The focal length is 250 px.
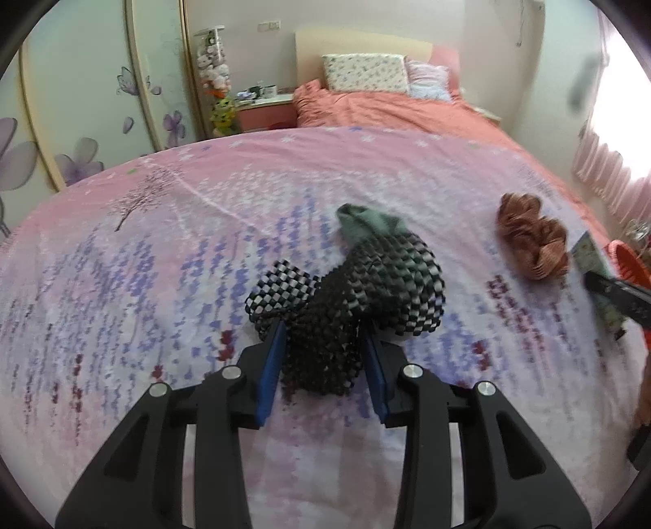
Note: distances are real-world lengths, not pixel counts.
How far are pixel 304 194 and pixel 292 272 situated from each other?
110 mm

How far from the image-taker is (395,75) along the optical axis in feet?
4.834

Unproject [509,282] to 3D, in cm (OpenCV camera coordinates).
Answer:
(13.9, 1.3, 15.1)

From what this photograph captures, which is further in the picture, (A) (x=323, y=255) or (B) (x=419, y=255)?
(A) (x=323, y=255)

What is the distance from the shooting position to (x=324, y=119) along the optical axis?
1094 mm

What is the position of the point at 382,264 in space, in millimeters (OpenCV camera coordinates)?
(26, -1, 108)

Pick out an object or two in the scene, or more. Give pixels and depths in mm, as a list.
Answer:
- plaid cloth (533, 248): 142 mm
- green cloth (366, 224): 165 mm
- checkered cloth (358, 293): 103 mm

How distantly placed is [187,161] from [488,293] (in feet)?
1.203

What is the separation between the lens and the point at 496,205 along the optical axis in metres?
0.215

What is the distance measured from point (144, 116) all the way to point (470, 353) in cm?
162.0

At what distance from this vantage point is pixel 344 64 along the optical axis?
4.626 feet

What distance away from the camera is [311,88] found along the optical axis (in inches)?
56.51

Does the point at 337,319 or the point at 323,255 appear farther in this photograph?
the point at 323,255

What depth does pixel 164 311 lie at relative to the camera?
140mm

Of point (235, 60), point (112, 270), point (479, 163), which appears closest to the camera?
point (112, 270)

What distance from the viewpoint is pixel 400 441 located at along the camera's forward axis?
93mm

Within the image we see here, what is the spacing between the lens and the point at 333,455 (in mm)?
91

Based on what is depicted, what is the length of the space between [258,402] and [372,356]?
4.3 centimetres
